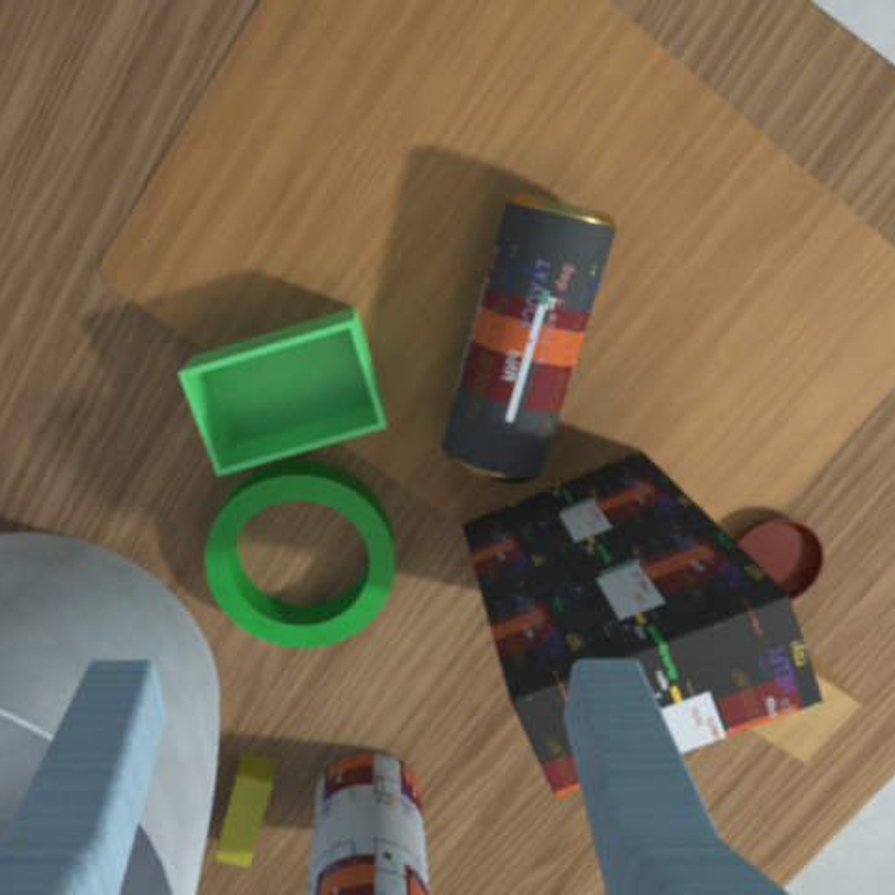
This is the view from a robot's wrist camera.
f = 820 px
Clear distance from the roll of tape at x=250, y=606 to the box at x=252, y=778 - 9.4 cm
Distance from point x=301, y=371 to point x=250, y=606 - 13.4 cm
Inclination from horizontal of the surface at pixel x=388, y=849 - 90°
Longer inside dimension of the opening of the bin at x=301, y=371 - 8.3 cm
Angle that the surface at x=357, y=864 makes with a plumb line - 0°
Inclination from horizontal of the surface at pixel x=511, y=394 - 11°
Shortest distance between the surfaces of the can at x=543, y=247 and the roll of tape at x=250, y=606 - 4.9 cm
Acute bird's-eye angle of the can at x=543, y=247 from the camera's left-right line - 76°
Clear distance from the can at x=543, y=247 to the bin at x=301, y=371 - 3.1 cm
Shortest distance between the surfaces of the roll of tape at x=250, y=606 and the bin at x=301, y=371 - 1.5 cm
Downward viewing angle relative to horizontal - 71°
